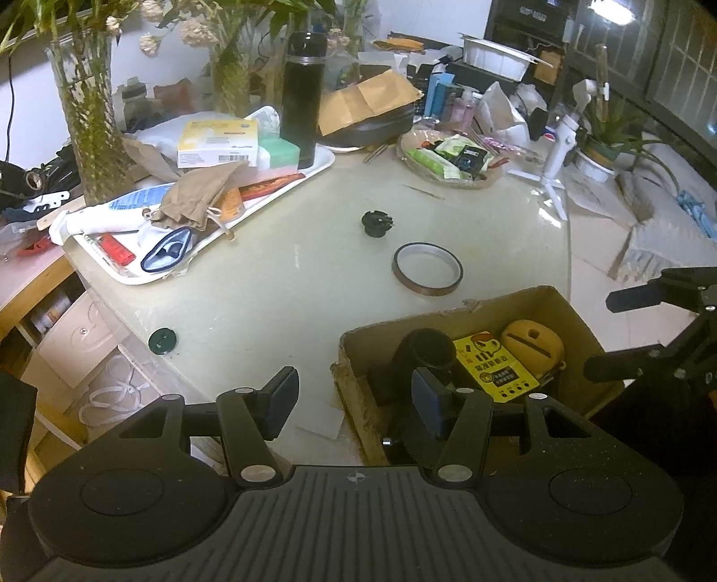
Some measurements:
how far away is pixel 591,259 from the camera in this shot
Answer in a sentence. The photo places pixel 591,259 at a depth of 124.2 cm.
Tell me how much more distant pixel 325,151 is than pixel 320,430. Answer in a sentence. Pixel 325,151 is more remote from the camera than pixel 320,430 by 31.0 cm.
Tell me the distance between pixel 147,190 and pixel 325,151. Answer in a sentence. From pixel 147,190 to pixel 325,151 it is 32.4 cm.
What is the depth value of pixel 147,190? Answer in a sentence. From the lens, pixel 147,190 is about 37.7 cm away.
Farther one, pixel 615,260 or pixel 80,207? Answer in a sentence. Of pixel 615,260 and pixel 80,207, the one farther from the camera is pixel 615,260.
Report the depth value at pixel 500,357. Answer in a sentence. Pixel 500,357 sits 27.6 cm from the camera.
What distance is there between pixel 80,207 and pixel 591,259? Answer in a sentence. Going straight from pixel 80,207 to pixel 591,259 covers 174.0 cm.
